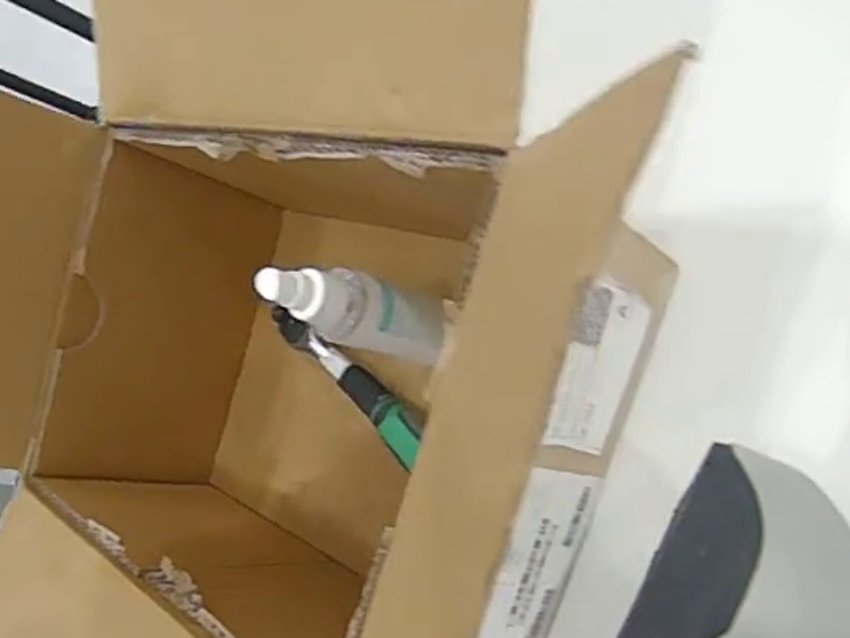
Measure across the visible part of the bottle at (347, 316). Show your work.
Real size ≈ 4.1 cm
Endpoints: (341, 348), (358, 271)
Size in pixels = sqrt((358 - 341)^2 + (348 - 271)^2) = 79 px
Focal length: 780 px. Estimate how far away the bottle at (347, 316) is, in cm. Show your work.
Depth = focal length * real size / size in pixels = 780 * 4.1 / 79 = 40.5 cm
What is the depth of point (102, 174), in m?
0.48
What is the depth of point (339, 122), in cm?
31.6
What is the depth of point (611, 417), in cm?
38.0
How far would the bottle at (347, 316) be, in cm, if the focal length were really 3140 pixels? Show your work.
Depth = focal length * real size / size in pixels = 3140 * 4.1 / 79 = 163.0 cm
